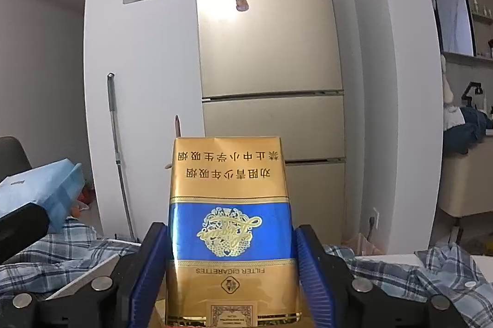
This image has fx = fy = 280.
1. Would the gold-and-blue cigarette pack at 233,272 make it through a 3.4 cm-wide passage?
no
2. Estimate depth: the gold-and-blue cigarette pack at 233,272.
10.4 cm
